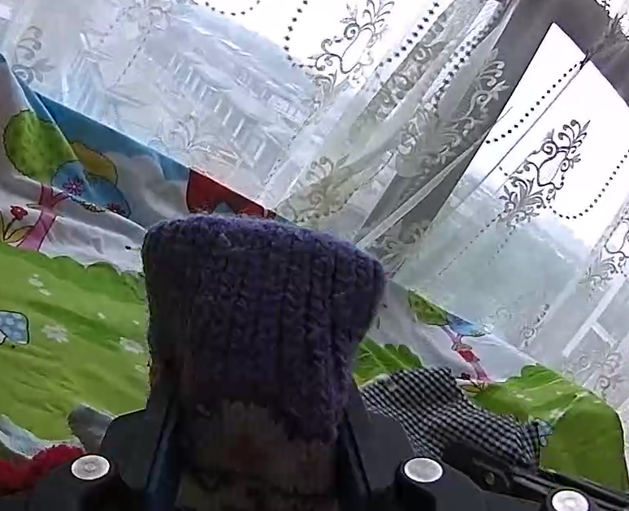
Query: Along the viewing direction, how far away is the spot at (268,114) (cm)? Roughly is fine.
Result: Along the camera's viewing axis, the spot at (268,114) is 60 centimetres out.
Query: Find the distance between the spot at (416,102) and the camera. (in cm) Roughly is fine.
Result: Looking through the camera, the spot at (416,102) is about 60 centimetres away.
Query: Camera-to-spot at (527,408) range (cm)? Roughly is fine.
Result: The estimated depth of the spot at (527,408) from the camera is 58 centimetres.
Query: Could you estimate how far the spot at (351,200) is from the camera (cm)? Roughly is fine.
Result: The estimated depth of the spot at (351,200) from the camera is 67 centimetres.
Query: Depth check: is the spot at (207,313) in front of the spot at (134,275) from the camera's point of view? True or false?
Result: True
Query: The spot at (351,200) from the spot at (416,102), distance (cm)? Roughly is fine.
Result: Between the spot at (351,200) and the spot at (416,102), the distance is 16 centimetres.
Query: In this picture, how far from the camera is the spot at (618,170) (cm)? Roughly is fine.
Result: The spot at (618,170) has a depth from the camera of 71 centimetres.
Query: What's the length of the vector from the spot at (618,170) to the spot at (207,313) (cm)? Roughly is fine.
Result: The vector from the spot at (618,170) to the spot at (207,313) has a length of 82 centimetres.
